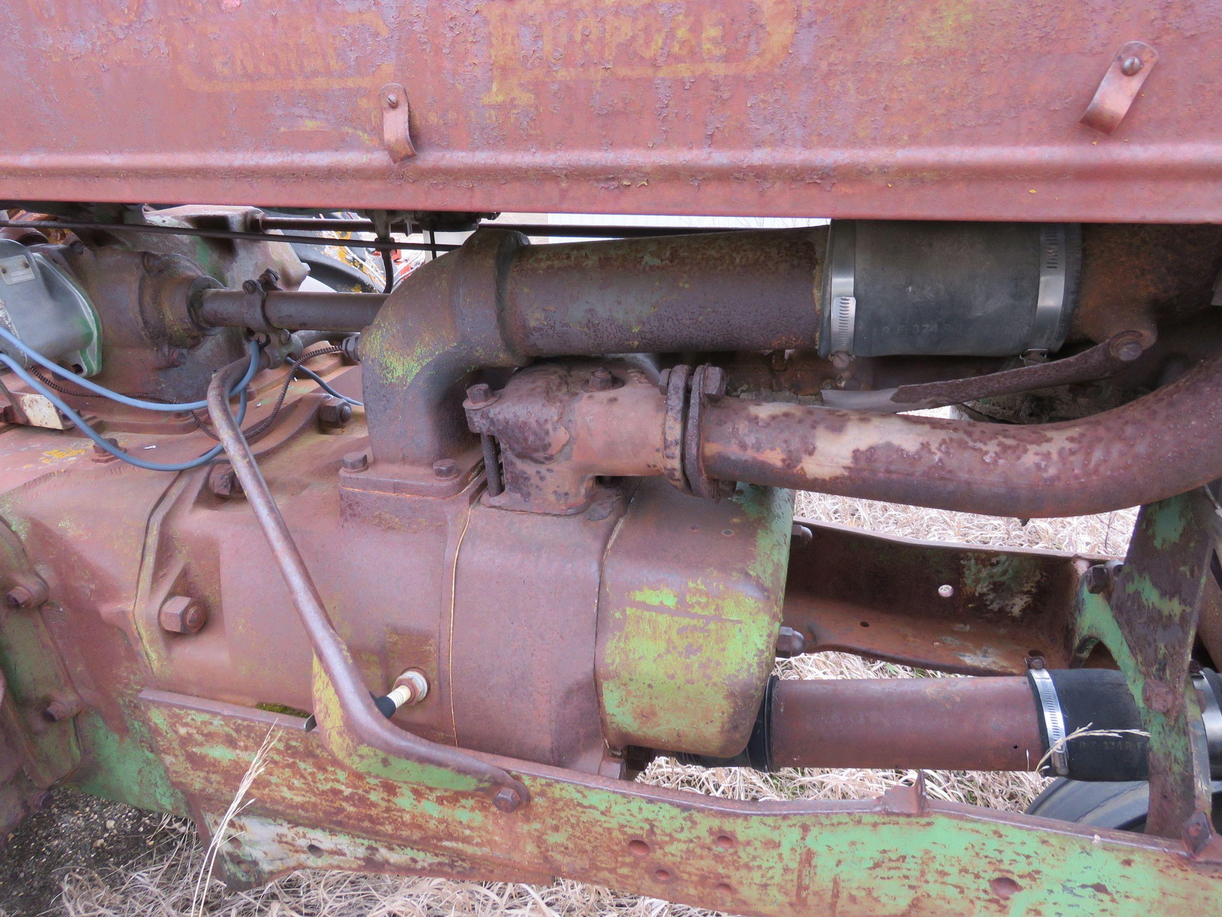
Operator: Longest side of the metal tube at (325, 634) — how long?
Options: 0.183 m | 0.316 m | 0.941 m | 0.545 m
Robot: 0.316 m
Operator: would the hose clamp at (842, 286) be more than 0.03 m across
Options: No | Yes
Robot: No
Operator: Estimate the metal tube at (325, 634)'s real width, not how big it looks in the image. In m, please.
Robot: 0.017 m
